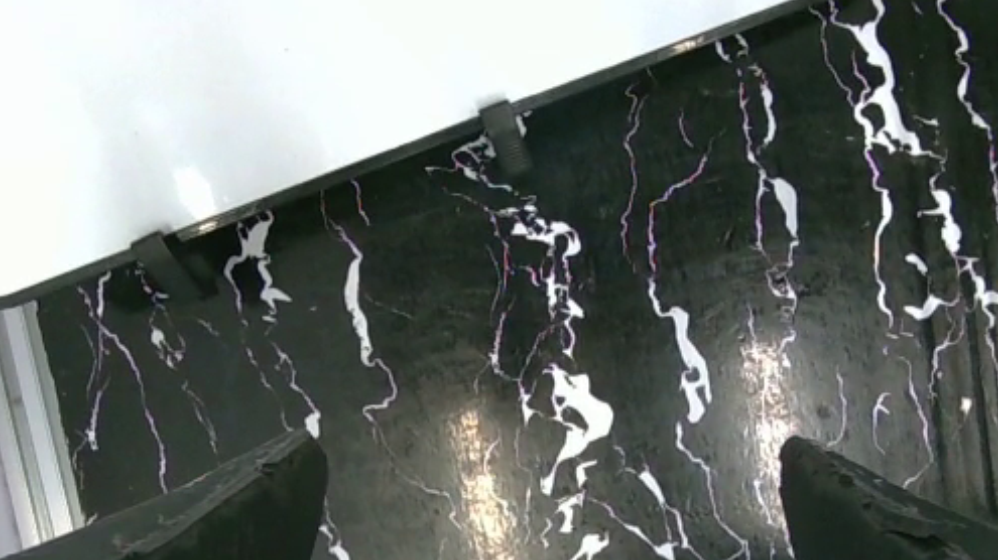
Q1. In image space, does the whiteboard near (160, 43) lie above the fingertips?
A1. yes

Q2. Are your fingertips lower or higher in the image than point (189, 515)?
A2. higher

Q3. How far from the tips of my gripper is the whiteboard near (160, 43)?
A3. 22.9 cm

